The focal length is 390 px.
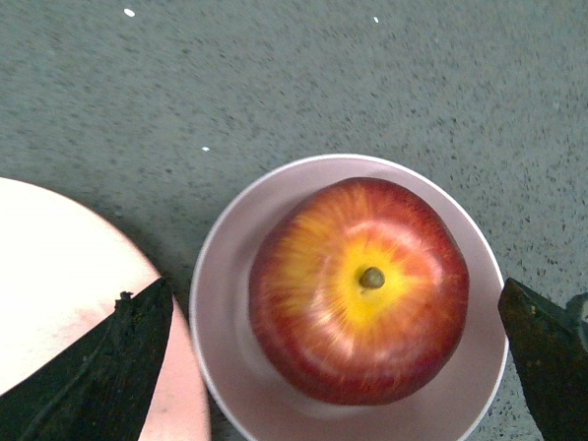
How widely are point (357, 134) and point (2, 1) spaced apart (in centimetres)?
22.9

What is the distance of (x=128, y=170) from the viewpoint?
20.4 centimetres

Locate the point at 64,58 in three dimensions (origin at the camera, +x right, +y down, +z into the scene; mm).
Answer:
(-133, -94, 227)

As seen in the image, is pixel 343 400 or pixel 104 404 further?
pixel 343 400

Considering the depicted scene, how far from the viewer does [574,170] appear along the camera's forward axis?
0.231 metres

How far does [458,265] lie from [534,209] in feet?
0.406

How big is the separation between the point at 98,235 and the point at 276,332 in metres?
0.092

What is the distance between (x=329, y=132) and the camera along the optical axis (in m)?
0.227

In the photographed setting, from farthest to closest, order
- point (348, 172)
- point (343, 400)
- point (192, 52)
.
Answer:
point (192, 52) → point (348, 172) → point (343, 400)

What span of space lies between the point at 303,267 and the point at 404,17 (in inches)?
8.72

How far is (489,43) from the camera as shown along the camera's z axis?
0.262 metres

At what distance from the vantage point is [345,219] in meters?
0.125

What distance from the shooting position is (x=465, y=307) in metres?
0.126

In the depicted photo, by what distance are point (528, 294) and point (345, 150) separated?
146 mm

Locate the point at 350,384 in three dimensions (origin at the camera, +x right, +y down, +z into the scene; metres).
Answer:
(0.017, 0.048, 0.116)

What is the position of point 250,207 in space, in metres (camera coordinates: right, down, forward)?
(-0.017, -0.005, 0.158)

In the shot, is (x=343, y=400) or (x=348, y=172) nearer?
(x=343, y=400)

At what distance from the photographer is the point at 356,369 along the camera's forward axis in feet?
0.379

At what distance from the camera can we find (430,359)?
0.118 m

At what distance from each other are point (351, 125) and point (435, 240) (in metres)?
0.121

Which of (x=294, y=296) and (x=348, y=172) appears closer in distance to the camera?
(x=294, y=296)

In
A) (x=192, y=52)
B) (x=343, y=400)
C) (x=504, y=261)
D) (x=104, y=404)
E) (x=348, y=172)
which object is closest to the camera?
(x=104, y=404)

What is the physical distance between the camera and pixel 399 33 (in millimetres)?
259
